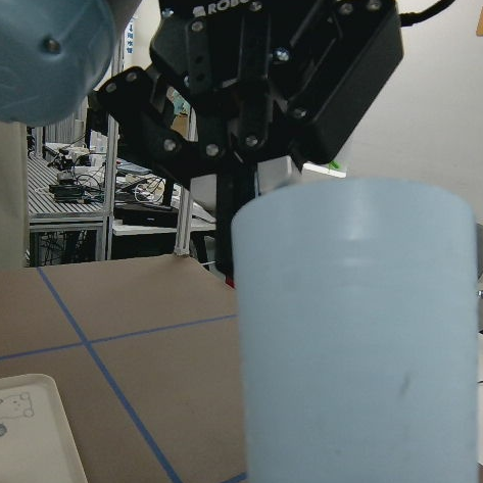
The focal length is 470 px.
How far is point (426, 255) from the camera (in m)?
0.120
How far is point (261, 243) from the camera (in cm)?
12.9
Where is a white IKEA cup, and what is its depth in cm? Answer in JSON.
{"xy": [356, 268], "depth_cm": 11.6}
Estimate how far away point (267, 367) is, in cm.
12.5
